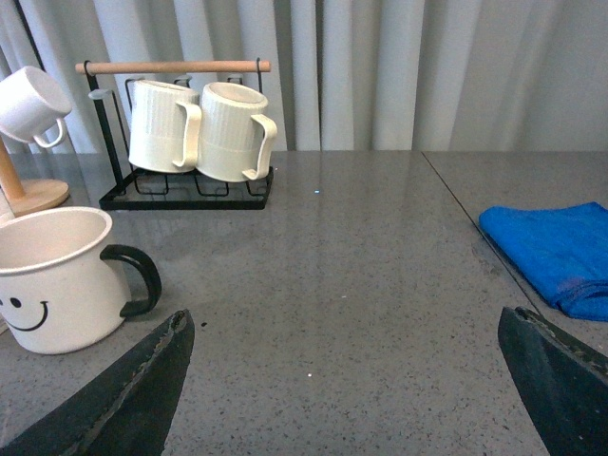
How far off is the spot at (189, 91) from whoever took this picture?
444 mm
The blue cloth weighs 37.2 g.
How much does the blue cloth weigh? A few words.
37.2 g
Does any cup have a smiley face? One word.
Yes
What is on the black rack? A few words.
Two cream mugs
How much farther from the camera is the blue cloth located at (556, 251) than the spot at (212, 372)?
95 mm
Quick check: how far is the cup located at (60, 275) from the spot at (463, 433)?
285 mm
What is the depth value of the cup located at (60, 275)?
258 mm
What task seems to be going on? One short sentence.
The robot seems to be arranging mugs on racks.
